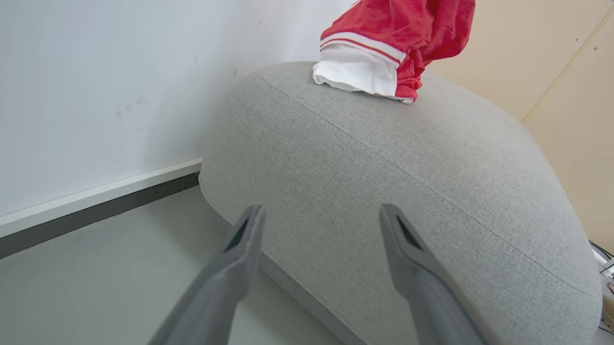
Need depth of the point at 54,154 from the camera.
0.372 m
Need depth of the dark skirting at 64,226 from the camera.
0.432 m
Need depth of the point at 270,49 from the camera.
0.593 m
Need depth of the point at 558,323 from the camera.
0.256 m
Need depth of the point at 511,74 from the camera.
1.096 m
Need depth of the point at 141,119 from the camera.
0.450 m
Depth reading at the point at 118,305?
0.384 m
